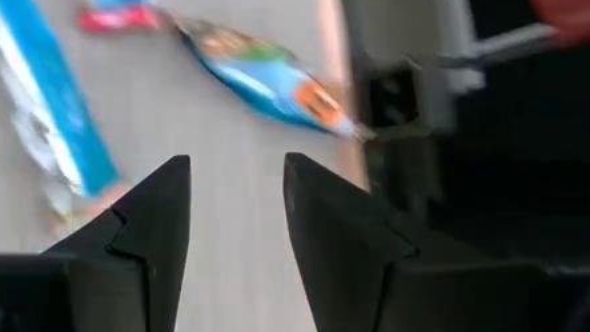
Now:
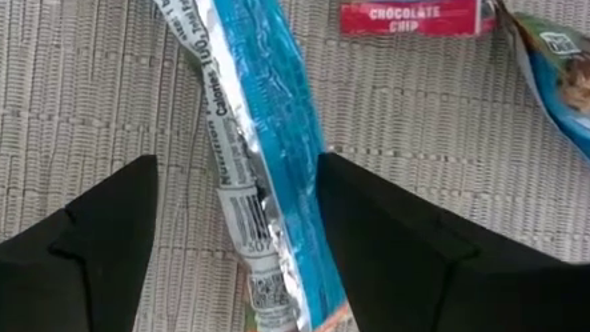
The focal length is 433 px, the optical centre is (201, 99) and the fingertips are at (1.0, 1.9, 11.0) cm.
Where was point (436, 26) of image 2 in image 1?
[131, 21]
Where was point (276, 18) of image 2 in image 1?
[44, 25]
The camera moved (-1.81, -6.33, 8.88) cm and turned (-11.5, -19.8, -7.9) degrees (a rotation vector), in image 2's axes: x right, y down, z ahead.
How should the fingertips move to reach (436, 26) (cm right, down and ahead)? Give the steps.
Same point in image 1: (131, 21)
Lens distortion: small
Corrected for the turn = (131, 21) rotated by (11.5, 19.8, 7.9) degrees = (301, -74)
Shift in x = 301 - 436 = -135 px
Pixels from centre = 301 - 201 = 100 px
Depth = (focal length * move right - pixels from centre * move ahead) / shift = (433 * (-1.81) - 100 * 8.88) / (-135) = (-783.73 - 888) / (-135) = -1671.73 / (-135) = 12.4 cm
Right of the camera = (x - centre x) * depth / focal length = (436 - 201) * 12.4 / 433 = 6.7 cm
Down from the camera = (y - centre y) * depth / focal length = (26 - 99) * 12.4 / 433 = -2.1 cm
From the fingertips = (right, down, depth) - fingertips = (6.7, -2.1, 12.4) - (1.0, 1.9, 11.0) = (5.7, -4.0, 1.4) cm
Would closing now pinch that exact spot? no
